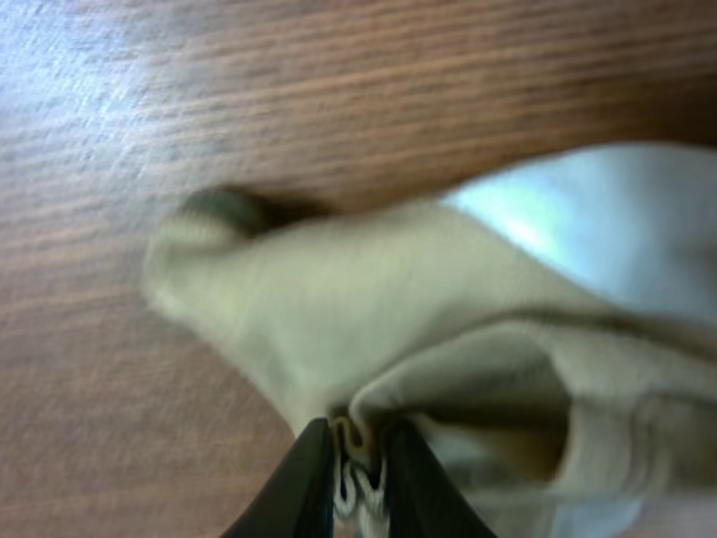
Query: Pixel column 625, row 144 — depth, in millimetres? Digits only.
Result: 100
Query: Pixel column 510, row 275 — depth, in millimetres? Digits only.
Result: 105
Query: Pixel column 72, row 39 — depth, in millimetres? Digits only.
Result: 95
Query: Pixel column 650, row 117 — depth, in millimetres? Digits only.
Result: 98
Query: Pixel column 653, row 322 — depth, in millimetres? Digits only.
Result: 109
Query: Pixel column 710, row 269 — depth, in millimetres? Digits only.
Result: 109
